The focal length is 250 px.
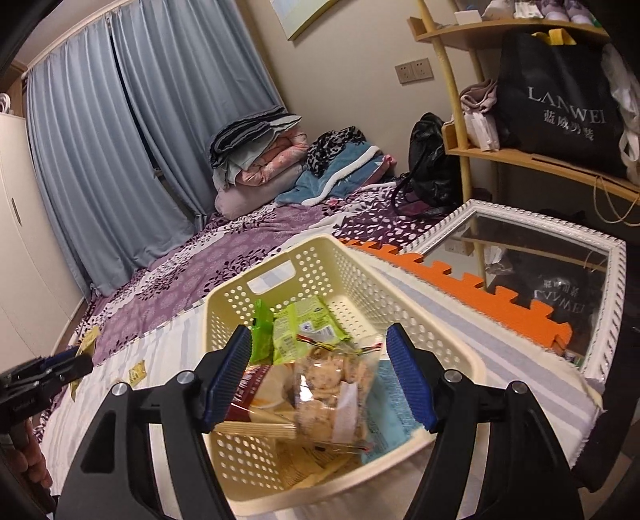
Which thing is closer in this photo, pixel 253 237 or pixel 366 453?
pixel 366 453

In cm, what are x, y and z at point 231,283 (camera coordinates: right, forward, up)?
(-12.1, 32.5, -2.7)

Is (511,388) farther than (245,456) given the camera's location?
No

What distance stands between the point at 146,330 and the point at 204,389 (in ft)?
2.840

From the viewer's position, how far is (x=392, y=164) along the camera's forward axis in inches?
43.60

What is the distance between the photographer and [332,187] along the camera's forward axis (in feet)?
3.637

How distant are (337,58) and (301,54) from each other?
35.1 cm

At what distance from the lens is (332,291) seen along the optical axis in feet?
1.239

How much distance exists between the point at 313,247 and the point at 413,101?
34.40 inches

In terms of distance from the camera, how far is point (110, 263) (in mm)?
1163

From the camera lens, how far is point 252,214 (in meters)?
1.344

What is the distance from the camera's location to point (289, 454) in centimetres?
16.9

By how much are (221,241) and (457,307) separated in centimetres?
111.9

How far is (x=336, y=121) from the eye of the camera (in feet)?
4.142

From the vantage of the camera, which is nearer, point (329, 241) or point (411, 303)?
point (411, 303)

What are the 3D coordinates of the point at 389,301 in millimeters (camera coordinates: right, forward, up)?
(63, 215, -35)

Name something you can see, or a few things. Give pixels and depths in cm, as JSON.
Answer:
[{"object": "biscuit bag", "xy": [332, 384], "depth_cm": 17.1}]

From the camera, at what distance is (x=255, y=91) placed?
1397 mm
